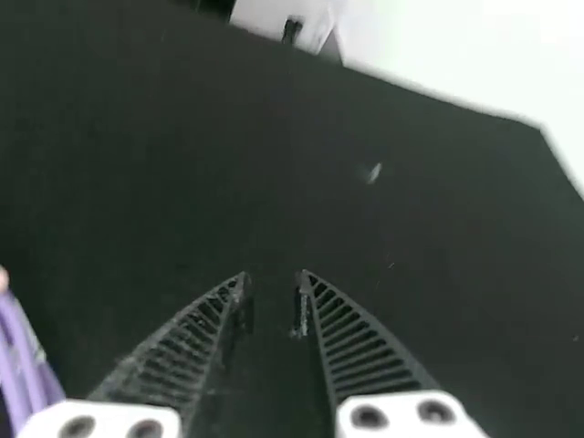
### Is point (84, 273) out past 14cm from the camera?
yep

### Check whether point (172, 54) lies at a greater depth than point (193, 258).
yep

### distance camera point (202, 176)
27.4cm

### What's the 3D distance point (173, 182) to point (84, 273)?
7.9cm

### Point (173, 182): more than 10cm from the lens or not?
yep

